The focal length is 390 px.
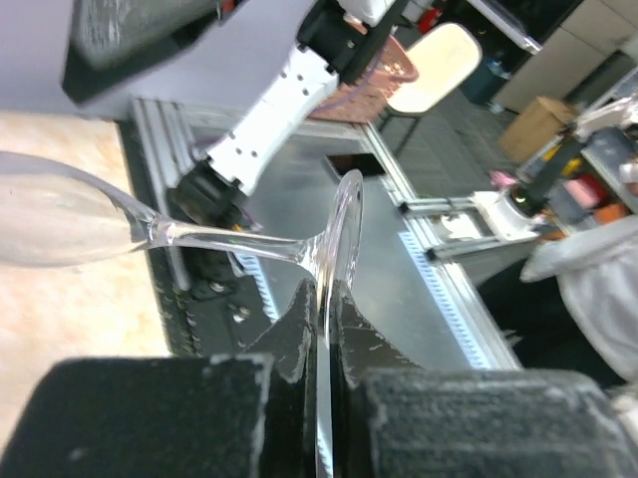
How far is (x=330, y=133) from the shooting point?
930 mm

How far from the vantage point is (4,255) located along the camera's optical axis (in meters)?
0.157

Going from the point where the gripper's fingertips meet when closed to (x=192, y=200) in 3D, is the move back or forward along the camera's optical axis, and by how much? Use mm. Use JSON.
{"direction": "forward", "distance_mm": 330}

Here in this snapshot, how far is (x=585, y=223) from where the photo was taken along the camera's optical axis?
324.8 centimetres

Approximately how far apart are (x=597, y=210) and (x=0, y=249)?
3867mm

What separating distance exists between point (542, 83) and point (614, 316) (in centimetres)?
377.6

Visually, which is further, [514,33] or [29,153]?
[514,33]

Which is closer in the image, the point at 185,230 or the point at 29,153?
the point at 185,230

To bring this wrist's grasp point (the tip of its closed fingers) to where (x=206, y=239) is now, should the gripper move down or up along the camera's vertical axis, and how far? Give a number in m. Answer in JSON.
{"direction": "up", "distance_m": 0.019}

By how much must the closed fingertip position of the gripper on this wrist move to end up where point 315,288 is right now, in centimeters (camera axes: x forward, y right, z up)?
(-1.6, -0.4, 0.2)

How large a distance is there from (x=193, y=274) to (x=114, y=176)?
205 millimetres

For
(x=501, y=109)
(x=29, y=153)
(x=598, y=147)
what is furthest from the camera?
(x=501, y=109)

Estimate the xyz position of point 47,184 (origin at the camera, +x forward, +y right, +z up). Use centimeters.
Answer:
(16.1, -11.6, 2.3)

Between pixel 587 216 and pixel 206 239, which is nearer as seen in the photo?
pixel 206 239

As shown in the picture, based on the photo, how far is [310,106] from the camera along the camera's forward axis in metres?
0.493

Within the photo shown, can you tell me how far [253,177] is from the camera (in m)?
0.492

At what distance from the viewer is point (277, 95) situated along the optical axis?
18.94 inches

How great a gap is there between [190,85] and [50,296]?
455 millimetres

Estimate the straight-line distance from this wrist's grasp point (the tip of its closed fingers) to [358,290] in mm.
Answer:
545

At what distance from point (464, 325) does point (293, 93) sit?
1.806 feet

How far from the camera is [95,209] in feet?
0.527

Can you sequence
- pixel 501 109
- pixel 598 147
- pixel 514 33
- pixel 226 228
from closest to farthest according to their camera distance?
pixel 226 228, pixel 514 33, pixel 598 147, pixel 501 109

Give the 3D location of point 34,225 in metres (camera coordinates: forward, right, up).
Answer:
(0.156, -0.117, 0.006)

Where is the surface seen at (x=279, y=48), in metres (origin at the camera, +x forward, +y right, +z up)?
(0.731, -0.084, 0.362)

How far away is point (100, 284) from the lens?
1.619ft

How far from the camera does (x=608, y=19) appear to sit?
10.904ft

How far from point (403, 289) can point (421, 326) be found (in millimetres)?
76
